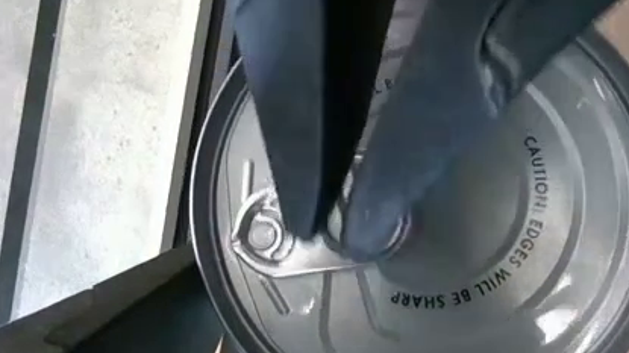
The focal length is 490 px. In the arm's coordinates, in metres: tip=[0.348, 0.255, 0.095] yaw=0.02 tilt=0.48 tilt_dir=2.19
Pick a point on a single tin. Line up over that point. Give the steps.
Single tin: pixel (438, 226)
Where the gripper would land: (425, 247)
Offset right in the picture: about 0.007 m
Offset up in the picture: about 0.007 m
Picture right, in the arm's axes = (cos(yaw), sin(yaw)) = (cos(0.02), sin(0.02)) = (1.000, 0.020)
Picture up, in the arm's axes = (-sin(yaw), cos(yaw)) = (-0.020, 1.000)
Move = offset right * picture right + offset up * picture up = 0.007 * (1.000, 0.020) + 0.007 * (-0.020, 1.000) = (0.007, 0.007) m
Target = tip + move = (0.348, 0.255) + (0.007, 0.007) = (0.355, 0.262) m
Length of the move = sqrt(0.007^2 + 0.007^2) = 0.010 m
Already lined up (within 0.02 m)? 0.010 < 0.02, so yes
